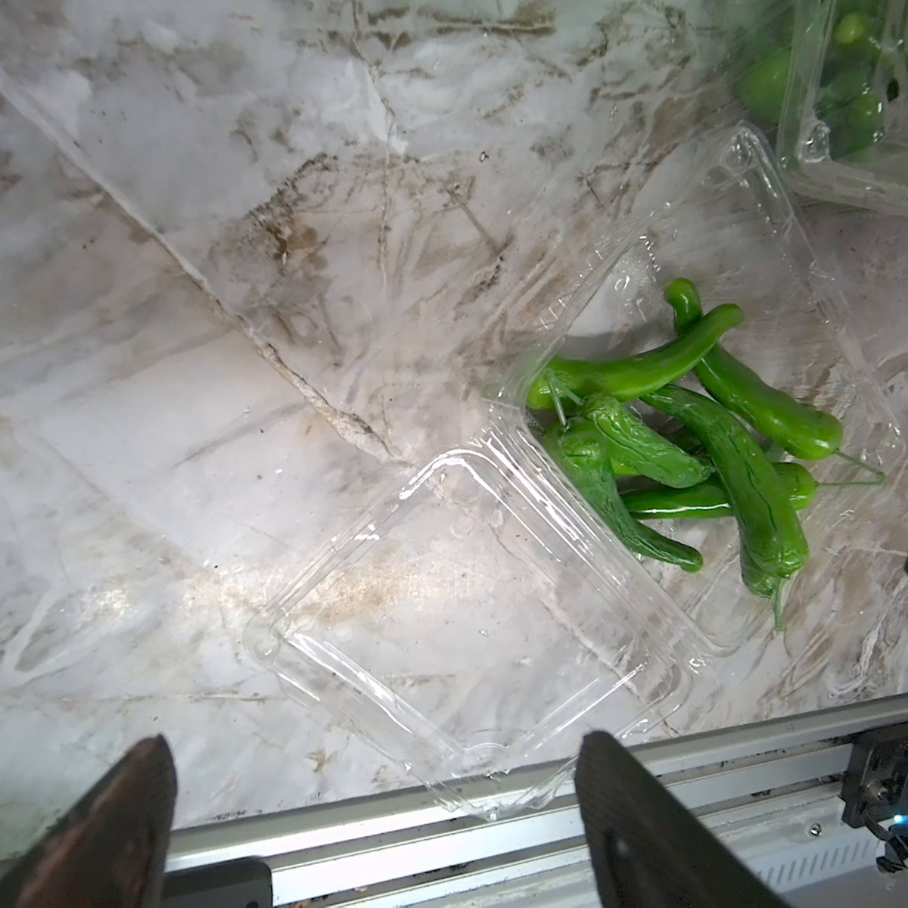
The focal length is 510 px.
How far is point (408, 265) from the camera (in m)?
0.212
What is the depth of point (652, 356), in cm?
22.9
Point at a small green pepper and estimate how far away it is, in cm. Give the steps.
Position in the image: (642, 373)
Opposite edges: (527, 399), (718, 339)
Span in the image = √((718 - 527)² + (399 - 339)²) = 200 px
Actual span ≈ 9.2 cm
Distance from the camera = focal length · actual span / span in the image = 510 · 9.2 / 200 = 23.5 cm
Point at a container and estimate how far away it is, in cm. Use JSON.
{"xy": [475, 626], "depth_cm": 25.7}
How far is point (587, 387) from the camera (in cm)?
22.2
